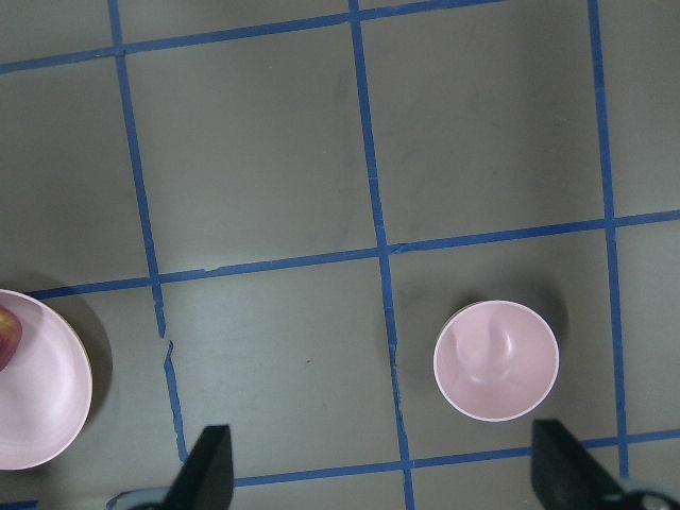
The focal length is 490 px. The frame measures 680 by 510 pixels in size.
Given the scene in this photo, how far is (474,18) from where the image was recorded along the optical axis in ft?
1.615

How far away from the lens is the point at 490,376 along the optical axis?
526 mm

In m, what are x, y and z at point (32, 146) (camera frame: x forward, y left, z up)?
(0.515, 0.324, 0.116)

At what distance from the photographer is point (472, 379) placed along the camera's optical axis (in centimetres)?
52.5

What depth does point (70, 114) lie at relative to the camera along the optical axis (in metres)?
0.510

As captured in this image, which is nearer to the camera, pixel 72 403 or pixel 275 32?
pixel 275 32

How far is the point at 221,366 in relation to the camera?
53.5cm

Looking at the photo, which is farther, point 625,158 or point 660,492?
point 660,492

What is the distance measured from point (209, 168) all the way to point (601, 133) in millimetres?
404

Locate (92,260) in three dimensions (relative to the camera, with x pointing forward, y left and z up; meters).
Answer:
(0.526, 0.265, -0.004)

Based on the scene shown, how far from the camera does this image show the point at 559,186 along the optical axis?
508mm

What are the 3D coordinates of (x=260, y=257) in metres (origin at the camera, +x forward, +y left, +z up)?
(0.522, 0.085, -0.001)

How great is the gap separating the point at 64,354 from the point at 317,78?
398 millimetres

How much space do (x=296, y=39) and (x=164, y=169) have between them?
19.1 cm

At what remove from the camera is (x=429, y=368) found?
53.3 centimetres

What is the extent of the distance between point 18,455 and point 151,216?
0.299 m

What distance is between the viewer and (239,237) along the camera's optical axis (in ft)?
1.708

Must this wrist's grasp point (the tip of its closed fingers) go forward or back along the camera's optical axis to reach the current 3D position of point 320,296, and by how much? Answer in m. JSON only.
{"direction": "forward", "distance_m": 0.365}

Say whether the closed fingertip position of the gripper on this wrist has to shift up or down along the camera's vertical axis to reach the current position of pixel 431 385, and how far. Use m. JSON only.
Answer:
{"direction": "down", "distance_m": 0.082}

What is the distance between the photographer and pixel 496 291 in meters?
0.523

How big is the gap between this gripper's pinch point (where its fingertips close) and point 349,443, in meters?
0.409

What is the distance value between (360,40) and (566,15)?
20.7cm

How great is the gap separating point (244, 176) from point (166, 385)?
0.795ft

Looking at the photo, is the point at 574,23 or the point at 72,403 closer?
the point at 574,23

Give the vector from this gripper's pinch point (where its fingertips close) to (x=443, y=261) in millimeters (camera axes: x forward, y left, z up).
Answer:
(359, -95, 52)
